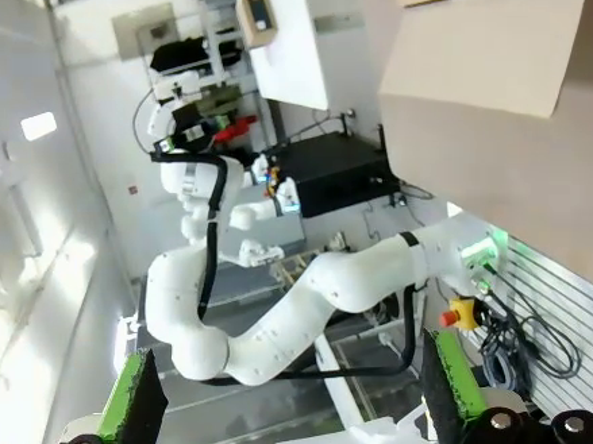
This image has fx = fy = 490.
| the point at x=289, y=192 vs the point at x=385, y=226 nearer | The point at x=289, y=192 |
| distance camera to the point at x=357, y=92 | 3.38 m |
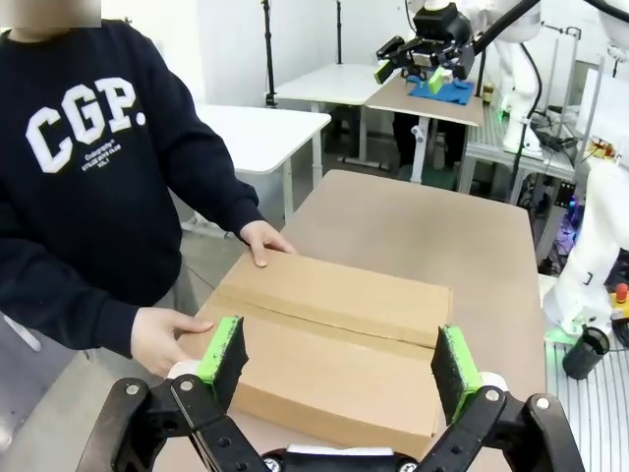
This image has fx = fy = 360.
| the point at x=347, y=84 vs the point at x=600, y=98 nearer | The point at x=600, y=98 |
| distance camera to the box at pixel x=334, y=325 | 0.48 m |
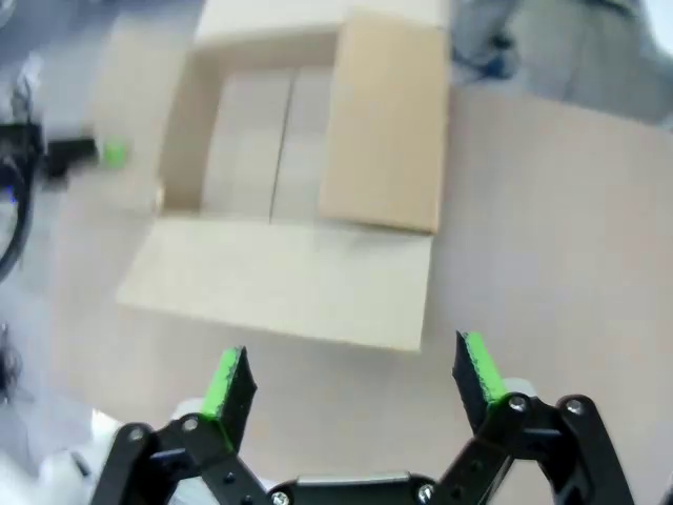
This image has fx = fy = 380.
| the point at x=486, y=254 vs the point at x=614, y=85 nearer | The point at x=486, y=254 |
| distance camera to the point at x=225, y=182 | 0.54 m |
